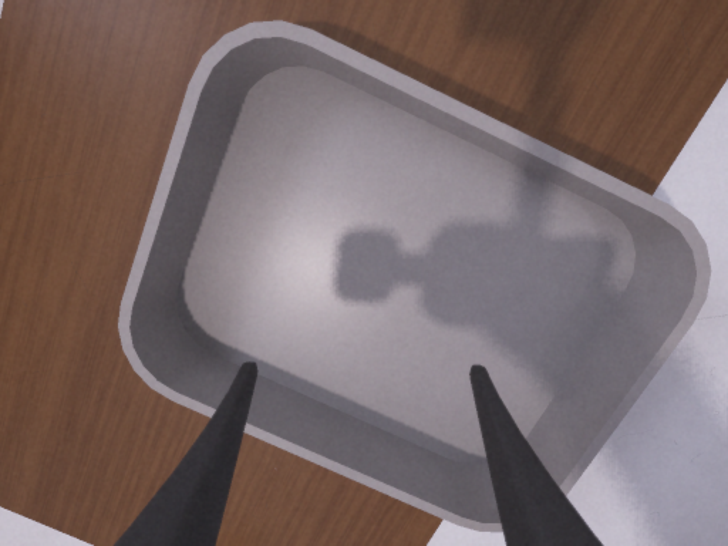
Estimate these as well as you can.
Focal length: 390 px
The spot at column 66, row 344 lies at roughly 0.243 meters from the camera.
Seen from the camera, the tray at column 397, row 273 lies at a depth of 0.216 meters.
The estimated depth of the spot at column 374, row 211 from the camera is 0.209 meters.
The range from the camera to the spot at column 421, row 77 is 0.194 meters.
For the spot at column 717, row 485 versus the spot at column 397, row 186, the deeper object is the spot at column 717, row 485.
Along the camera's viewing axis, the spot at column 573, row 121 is 0.195 meters out.
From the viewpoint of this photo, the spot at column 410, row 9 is 0.188 meters away.
